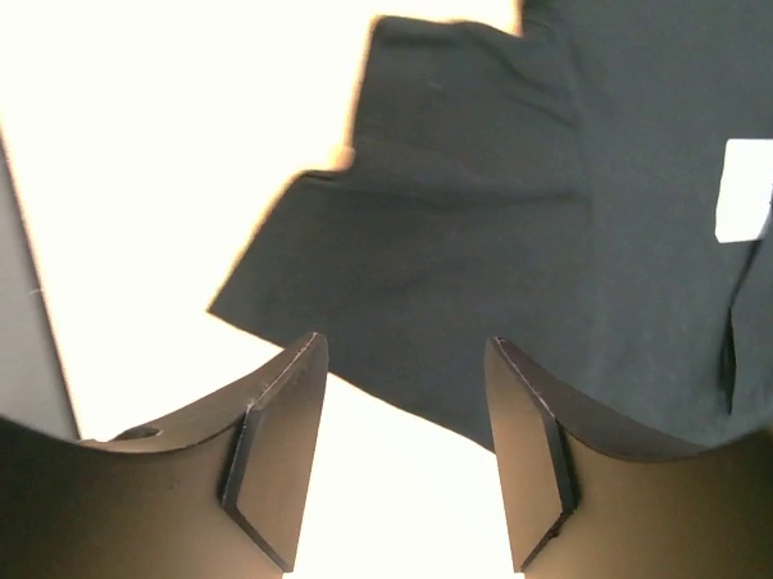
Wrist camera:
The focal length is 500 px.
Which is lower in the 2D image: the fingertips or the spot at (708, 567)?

the spot at (708, 567)

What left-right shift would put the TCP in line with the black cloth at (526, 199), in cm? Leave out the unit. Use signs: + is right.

+5.4

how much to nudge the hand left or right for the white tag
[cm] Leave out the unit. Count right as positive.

+17.9

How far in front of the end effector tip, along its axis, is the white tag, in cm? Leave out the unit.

13.6

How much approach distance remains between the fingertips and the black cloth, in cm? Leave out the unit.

9.4

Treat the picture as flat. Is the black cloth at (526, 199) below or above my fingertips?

above

